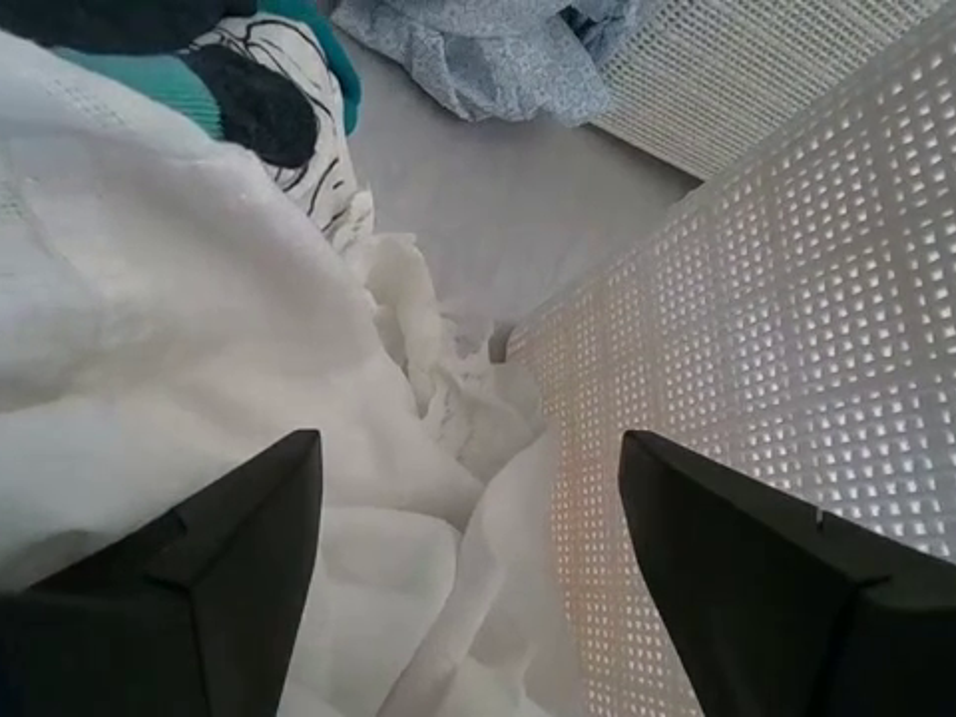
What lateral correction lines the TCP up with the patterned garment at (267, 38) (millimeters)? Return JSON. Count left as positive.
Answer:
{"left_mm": 55}
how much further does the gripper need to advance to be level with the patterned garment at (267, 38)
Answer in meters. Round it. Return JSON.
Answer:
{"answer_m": 0.12}
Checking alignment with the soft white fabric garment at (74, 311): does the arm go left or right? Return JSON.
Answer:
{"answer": "left"}
